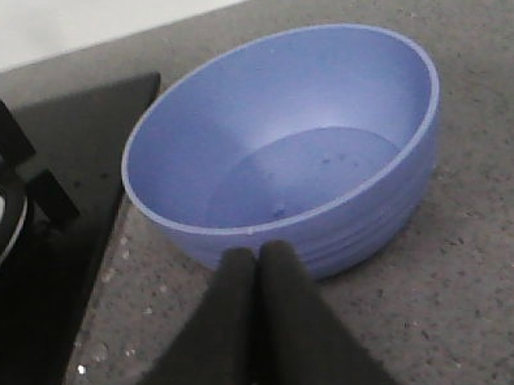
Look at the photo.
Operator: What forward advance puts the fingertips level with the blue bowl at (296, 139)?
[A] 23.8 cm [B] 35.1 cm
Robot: [A] 23.8 cm
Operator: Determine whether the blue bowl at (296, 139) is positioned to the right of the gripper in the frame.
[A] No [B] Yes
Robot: [B] Yes
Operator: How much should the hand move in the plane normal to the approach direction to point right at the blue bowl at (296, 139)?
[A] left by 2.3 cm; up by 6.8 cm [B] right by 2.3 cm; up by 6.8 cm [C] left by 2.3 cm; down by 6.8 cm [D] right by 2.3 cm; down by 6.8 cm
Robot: [D] right by 2.3 cm; down by 6.8 cm
